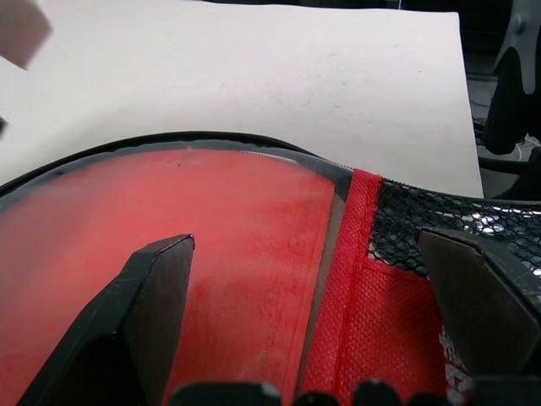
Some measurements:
Q1. Is pixel (166, 262) located more distant from the camera compared to pixel (339, 260)? Yes or no?
A1. No.

Q2. Is pixel (342, 314) located more distant from the camera compared to pixel (288, 184)? Yes or no?
A2. No.

Q3. Is pixel (409, 381) located more distant from the camera compared to pixel (469, 142)? Yes or no?
A3. No.

